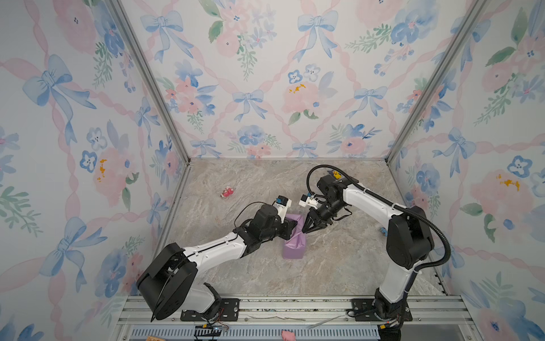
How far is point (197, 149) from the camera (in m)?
1.231
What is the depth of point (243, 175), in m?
1.172
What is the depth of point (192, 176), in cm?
117.4
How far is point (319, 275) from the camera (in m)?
0.838
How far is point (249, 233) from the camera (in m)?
0.655
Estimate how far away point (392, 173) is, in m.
1.254
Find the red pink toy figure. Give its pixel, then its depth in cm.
(227, 191), 106.2 cm
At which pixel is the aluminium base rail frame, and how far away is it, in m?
(447, 311), 0.774 m
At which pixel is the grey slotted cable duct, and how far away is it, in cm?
(181, 332), 71.4 cm
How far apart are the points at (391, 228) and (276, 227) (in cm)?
35.8
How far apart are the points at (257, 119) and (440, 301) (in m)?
1.085
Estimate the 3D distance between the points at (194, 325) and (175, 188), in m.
0.692
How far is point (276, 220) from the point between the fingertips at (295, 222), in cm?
10.9
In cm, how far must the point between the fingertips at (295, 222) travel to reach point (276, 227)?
13.4
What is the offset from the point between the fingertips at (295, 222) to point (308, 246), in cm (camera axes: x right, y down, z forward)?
6.0, 11.9, 7.8
